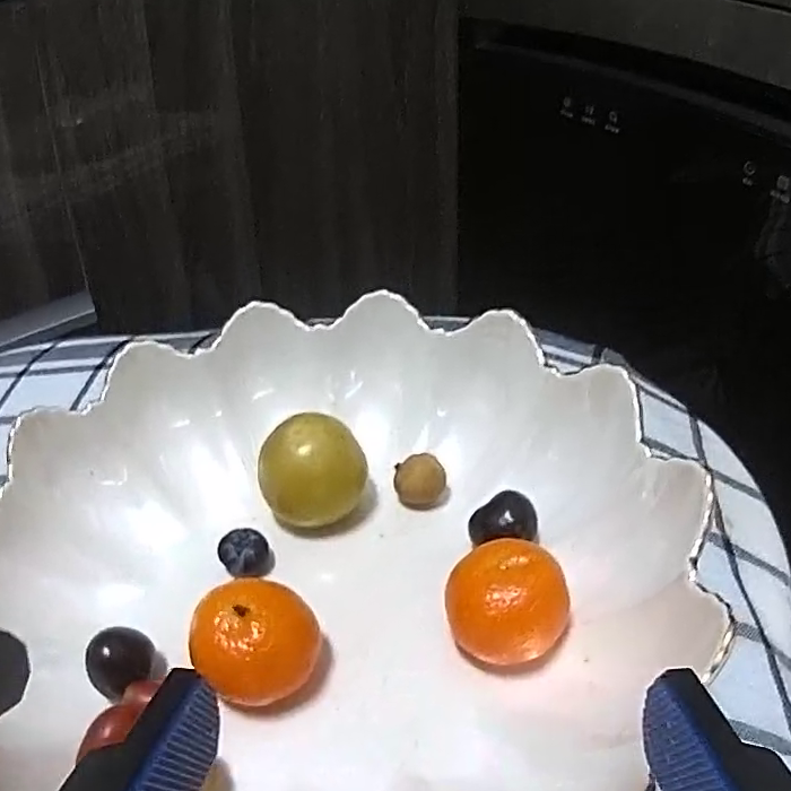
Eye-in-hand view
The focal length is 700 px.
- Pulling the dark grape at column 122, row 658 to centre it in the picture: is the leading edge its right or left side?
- Right
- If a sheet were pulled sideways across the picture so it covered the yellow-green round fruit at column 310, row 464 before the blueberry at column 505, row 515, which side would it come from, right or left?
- Left
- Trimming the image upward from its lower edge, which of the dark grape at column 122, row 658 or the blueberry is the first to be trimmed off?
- The dark grape
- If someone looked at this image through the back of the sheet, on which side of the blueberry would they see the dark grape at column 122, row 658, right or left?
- Right
